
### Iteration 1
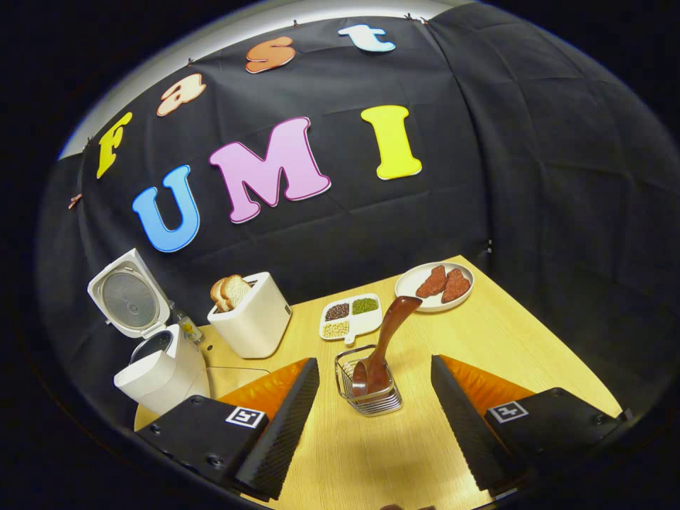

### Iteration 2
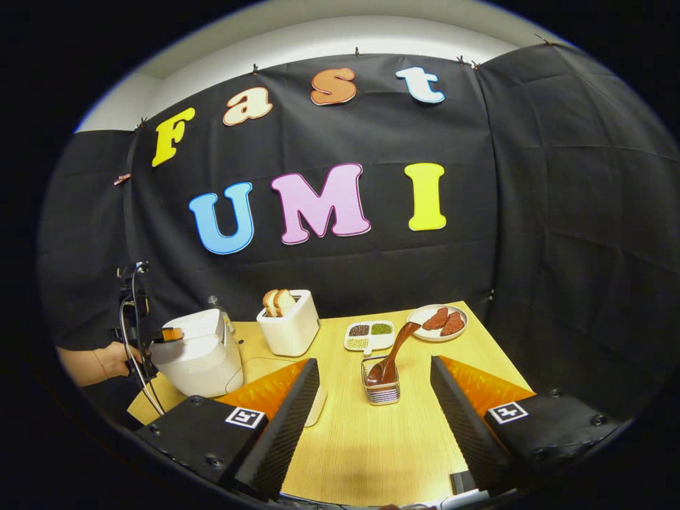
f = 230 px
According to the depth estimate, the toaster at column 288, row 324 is 61.5 cm from the camera.
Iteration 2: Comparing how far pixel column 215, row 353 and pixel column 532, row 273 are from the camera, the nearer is pixel column 215, row 353.
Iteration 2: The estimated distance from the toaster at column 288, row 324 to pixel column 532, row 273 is 92.3 cm.
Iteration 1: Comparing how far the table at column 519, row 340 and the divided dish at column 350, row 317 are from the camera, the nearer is the table.
